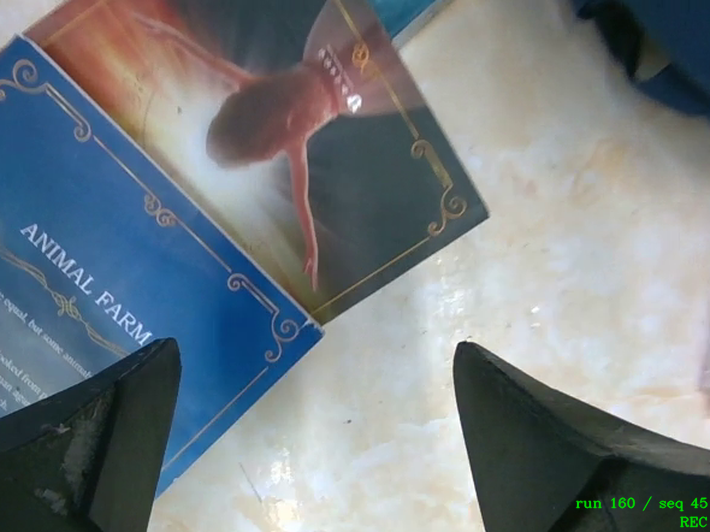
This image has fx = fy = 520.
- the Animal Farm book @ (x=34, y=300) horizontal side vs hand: Left.
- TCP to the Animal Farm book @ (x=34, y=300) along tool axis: 3.3 cm.
